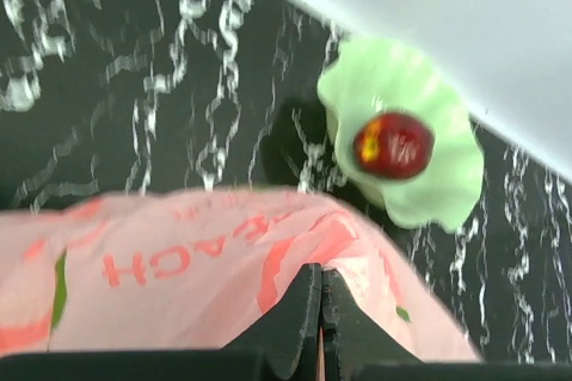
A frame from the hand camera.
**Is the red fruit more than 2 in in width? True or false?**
true

